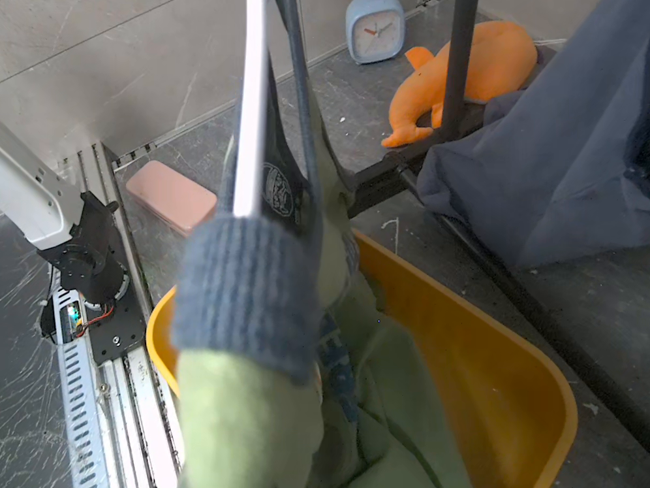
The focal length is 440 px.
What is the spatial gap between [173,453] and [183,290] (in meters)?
0.462

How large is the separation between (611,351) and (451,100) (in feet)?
0.952

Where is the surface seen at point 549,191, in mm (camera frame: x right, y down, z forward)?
(150, -37, 342)

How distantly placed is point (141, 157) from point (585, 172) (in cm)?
65.4

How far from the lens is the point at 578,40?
0.269 metres

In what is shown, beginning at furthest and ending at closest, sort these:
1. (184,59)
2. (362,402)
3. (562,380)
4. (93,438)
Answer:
(184,59) > (93,438) > (562,380) > (362,402)

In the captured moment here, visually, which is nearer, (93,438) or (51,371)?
(93,438)

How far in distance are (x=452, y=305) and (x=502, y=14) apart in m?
0.595

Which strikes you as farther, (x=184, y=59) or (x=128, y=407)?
(x=184, y=59)

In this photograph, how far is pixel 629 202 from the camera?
0.274 metres

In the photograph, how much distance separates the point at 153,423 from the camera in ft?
1.568

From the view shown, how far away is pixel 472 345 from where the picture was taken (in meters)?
0.468

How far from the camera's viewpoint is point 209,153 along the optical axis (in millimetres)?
702

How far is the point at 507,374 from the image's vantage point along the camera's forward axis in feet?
1.488

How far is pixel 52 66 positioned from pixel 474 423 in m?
0.723

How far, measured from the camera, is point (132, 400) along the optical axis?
1.627ft

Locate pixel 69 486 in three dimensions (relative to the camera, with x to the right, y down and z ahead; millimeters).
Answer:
(-274, 242, 446)

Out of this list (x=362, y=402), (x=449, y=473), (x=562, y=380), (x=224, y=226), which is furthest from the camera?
(x=562, y=380)

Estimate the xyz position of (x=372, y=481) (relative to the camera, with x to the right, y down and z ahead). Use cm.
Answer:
(2.7, 14.8, 32.6)

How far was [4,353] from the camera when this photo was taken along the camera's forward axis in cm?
52.9

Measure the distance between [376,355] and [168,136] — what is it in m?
0.584

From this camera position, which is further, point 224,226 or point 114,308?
point 114,308

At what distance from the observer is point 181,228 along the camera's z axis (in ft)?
1.948
